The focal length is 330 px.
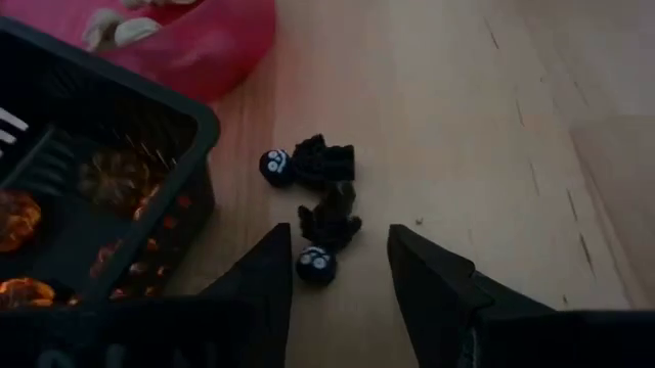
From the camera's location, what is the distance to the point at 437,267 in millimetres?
78

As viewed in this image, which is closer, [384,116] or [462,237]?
[462,237]

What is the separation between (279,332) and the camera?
75 millimetres

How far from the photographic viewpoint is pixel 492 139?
10.7cm

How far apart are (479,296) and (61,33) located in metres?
0.20

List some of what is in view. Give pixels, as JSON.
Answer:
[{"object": "mesh basket", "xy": [92, 204]}]

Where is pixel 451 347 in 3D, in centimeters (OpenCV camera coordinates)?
(2.6, 3.4, 6.9)

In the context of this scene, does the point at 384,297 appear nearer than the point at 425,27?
Yes

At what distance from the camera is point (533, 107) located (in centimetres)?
10.9

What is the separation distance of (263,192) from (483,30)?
10.6 centimetres

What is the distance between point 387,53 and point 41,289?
0.484 ft

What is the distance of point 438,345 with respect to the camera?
0.07 meters

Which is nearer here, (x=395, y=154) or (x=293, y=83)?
(x=395, y=154)

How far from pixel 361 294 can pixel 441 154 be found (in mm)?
51

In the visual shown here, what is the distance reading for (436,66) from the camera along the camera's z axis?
0.408 ft

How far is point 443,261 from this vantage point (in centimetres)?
8.1

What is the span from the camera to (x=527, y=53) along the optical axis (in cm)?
12.2

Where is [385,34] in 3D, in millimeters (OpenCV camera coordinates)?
(23, -63, 135)
